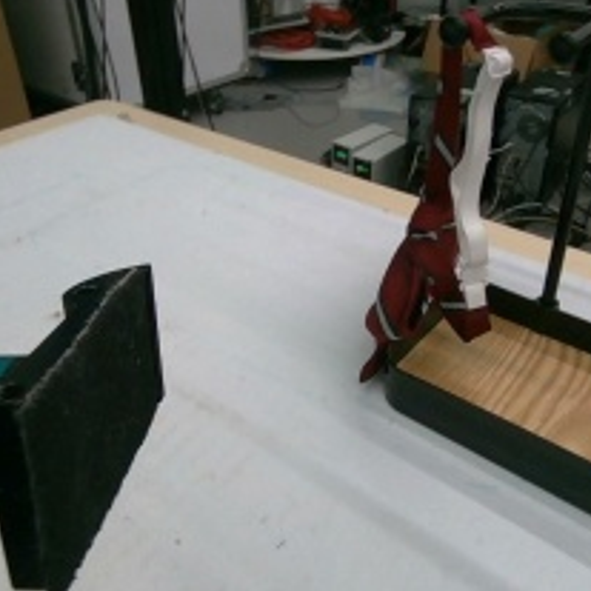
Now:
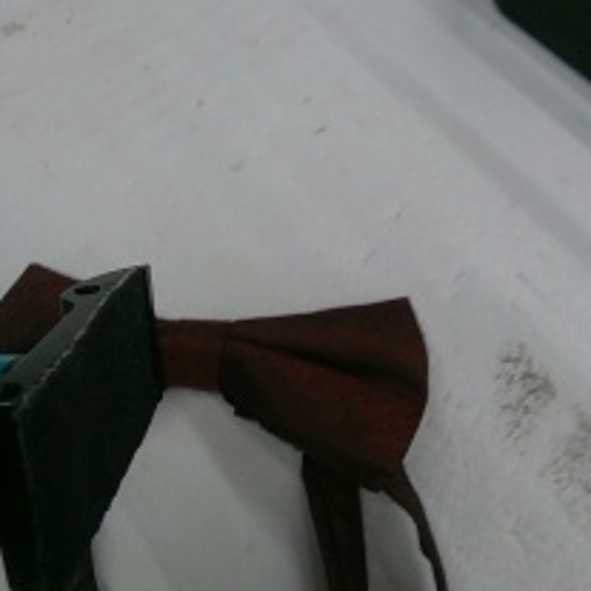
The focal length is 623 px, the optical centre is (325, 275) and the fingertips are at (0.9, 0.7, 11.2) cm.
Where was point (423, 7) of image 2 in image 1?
[336, 415]
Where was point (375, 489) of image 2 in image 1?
out of view
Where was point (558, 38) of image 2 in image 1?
[441, 424]
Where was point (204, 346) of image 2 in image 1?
out of view
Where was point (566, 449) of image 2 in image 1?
out of view
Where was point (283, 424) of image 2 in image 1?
out of view
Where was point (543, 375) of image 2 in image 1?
out of view
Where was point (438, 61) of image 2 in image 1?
[358, 460]
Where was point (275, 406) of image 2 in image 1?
out of view
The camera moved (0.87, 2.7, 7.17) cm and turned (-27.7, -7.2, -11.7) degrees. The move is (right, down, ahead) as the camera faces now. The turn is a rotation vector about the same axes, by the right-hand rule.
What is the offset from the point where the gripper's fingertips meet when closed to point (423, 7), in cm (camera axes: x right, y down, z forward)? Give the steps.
In image 1: (336, 415)
Lens distortion: small
Without the rotation = (336, 415) rotated by (27.7, 7.2, 11.7) degrees = (419, 117)
Parallax in y = 117 − 7 = 110 px
Pixels from centre = 117 − 275 = -158 px
Depth = (focal length × move down − pixels from centre × move ahead) / parallax = (623 × 2.7 − (-158) × 7.17) / 110 = (1682.1 − (-1132.86)) / 110 = 2814.96 / 110 = 25.6 cm
Right of the camera = (x − centre x) × depth / focal length = (423 − 325) × 25.6 / 623 = 4.0 cm
Down from the camera = (y − centre y) × depth / focal length = (7 − 275) × 25.6 / 623 = -11.0 cm
From the fingertips = (right, down, depth) − fingertips = (4.0, -11.0, 25.6) − (0.9, 0.7, 11.2) = (3.1, -11.7, 14.4) cm
Would closing now pinch that exact spot? no
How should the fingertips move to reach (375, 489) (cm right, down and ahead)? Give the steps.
In image 1: out of view, so can't triangulate
Depth by eye ≈ 14.1 cm
Right of the camera = (x − centre x) × depth / focal length = (375 − 325) × 14.1 / 623 = 1.1 cm
Down from the camera = (y − centre y) × depth / focal length = (489 − 275) × 14.1 / 623 = 4.8 cm
From the fingertips = (right, down, depth) − fingertips = (1.1, 4.8, 14.1) − (0.9, 0.7, 11.2) = (0.2, 4.1, 2.9) cm
Would closing now pinch that exact spot? no
